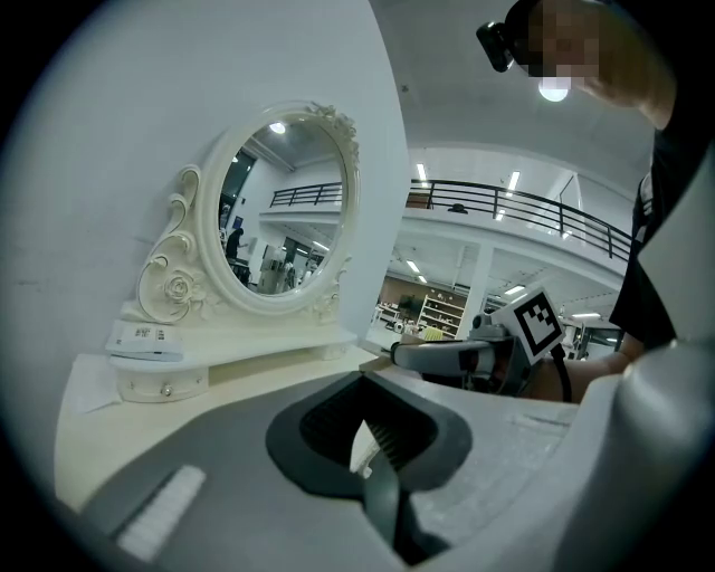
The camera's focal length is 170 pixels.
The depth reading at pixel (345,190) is 0.62 m.
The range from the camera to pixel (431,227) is 2.84 m.
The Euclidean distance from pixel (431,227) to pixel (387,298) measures 3.21 m.
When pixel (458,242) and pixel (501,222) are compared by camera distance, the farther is pixel (458,242).
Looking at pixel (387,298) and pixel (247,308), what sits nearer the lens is pixel (247,308).
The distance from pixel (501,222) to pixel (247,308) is 3.37 m.
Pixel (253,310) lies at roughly 0.40 m from the camera.
